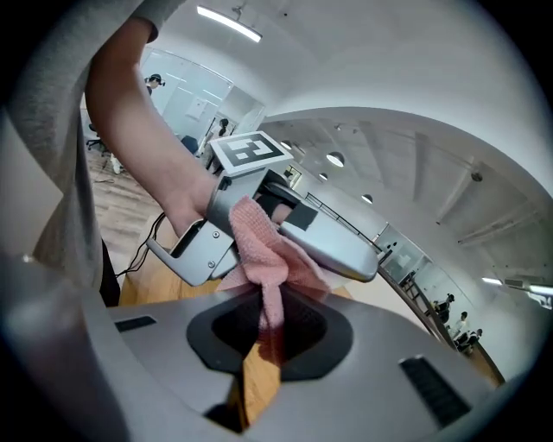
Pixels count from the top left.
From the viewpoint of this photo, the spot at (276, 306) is 0.089 m away.
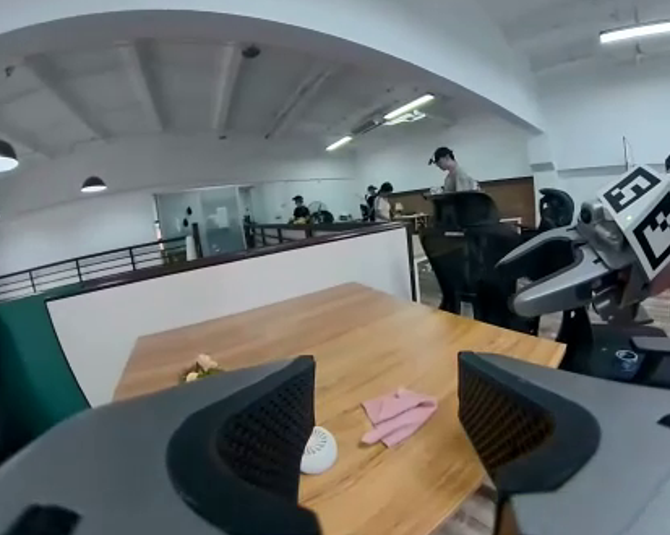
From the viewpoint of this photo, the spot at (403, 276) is 1.524 m away.
